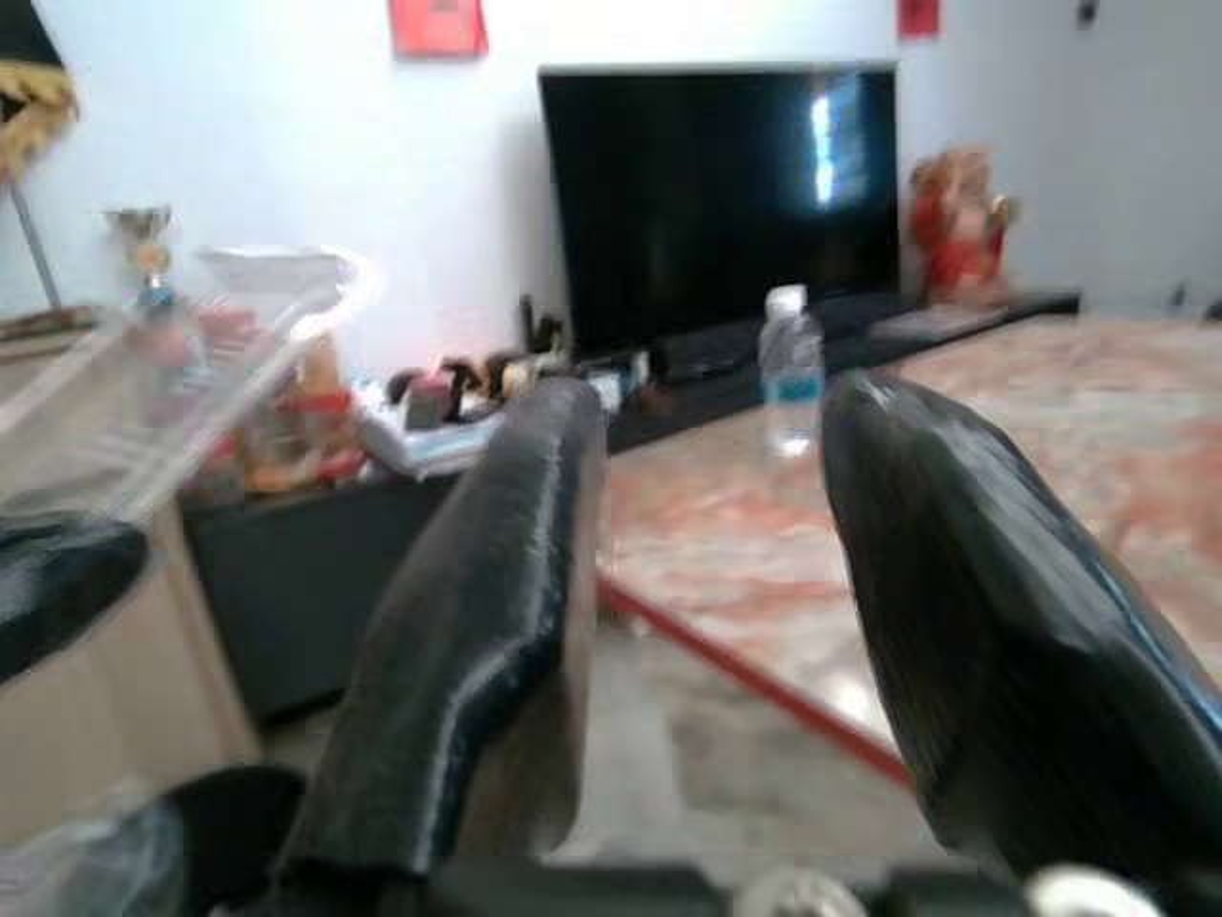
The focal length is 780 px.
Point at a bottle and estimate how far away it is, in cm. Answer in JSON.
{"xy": [791, 342], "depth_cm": 76.5}
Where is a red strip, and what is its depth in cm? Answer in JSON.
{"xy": [816, 717], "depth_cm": 38.6}
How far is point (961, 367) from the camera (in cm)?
85.9
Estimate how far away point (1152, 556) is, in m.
0.46
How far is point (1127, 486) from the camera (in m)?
0.54
